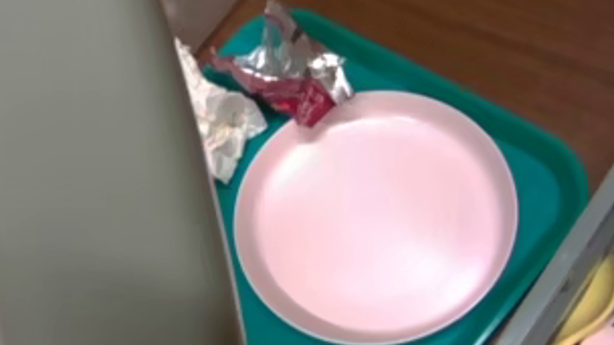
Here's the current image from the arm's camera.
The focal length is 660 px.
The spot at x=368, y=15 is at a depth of 22 inches.
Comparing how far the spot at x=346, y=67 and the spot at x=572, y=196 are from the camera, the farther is the spot at x=346, y=67.
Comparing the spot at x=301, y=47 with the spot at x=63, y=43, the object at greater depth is the spot at x=301, y=47.
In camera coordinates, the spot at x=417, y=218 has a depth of 18 inches.
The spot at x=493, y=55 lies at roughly 20 inches from the camera.
